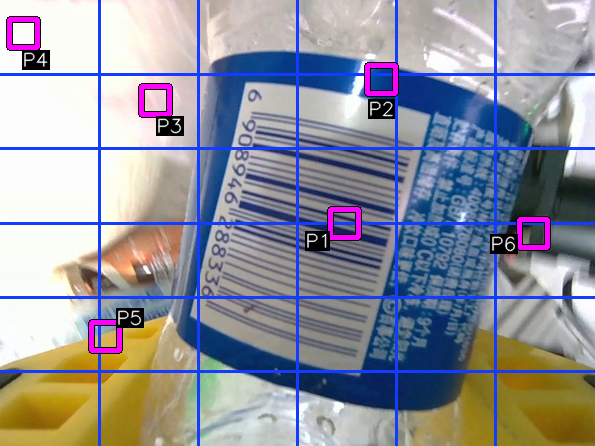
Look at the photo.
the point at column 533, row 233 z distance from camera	19.1 centimeters.
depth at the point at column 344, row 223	5.1 centimeters.
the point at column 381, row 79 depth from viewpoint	4.9 centimeters.
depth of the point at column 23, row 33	14.9 centimeters.
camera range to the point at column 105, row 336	7.8 centimeters.
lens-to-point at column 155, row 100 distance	21.2 centimeters.
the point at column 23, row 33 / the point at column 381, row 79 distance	17.0 centimeters.
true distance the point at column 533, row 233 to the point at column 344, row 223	18.4 centimeters.
